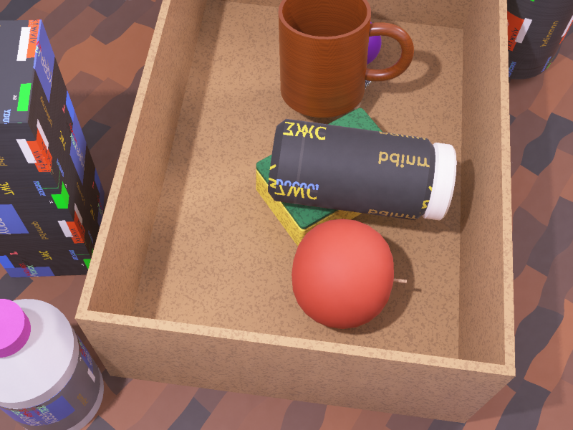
Measured in 3D, the distance from the box near (42,163) to the jar near (361,170) is 0.213 meters.
The box near (42,163) and the mug near (331,61) differ in depth, and the closer of them is the box.
The segment joining the spot at (555,175) and the mug near (331,61) has a length of 0.226 meters.
Comparing the jar near (361,170) and the spot at (555,175), the more distant object is the spot at (555,175).
The image puts the spot at (379,266) at a depth of 0.510 meters.
The spot at (312,302) is at a depth of 0.515 meters.
The distance between the camera and the spot at (319,260) comes out to 0.509 meters.
